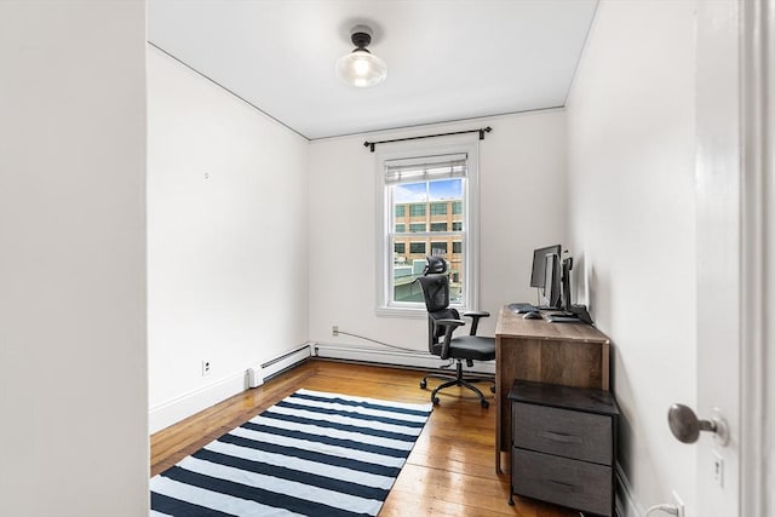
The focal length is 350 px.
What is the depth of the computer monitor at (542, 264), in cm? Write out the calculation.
Opposite edges: (548, 245), (541, 289)
Physical size ≈ 37.1 cm
Size in pixels = √((548 - 541)² + (289 - 245)²) = 45 px
Distance = focal length × physical size / size in pixels = 350 × 37.1 / 45 = 288.6 cm
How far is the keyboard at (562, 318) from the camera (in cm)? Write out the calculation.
Opposite edges: (544, 318), (582, 319)
Physical size ≈ 24.5 cm
Size in pixels = √((582 - 544)² + (319 - 318)²) = 38 px
Distance = focal length × physical size / size in pixels = 350 × 24.5 / 38 = 225.7 cm
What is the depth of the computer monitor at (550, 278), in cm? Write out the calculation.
Opposite edges: (554, 253), (549, 310)
Physical size ≈ 39.2 cm
Size in pixels = √((554 - 549)² + (310 - 253)²) = 57 px
Distance = focal length × physical size / size in pixels = 350 × 39.2 / 57 = 240.7 cm
